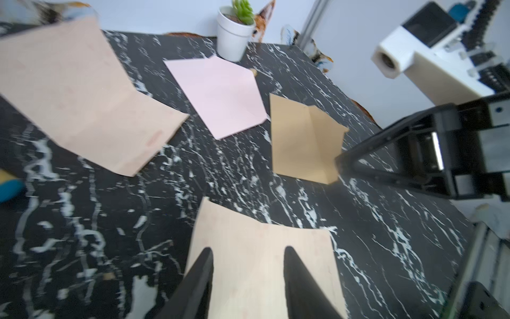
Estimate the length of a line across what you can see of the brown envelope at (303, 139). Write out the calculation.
Actual span ≈ 14.1 cm
Endpoints: (271, 133), (341, 148)
Span in the image = √((341 − 271)² + (148 − 133)²) = 72 px
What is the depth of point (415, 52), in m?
0.15
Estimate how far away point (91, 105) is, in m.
0.26
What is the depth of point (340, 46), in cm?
60.6
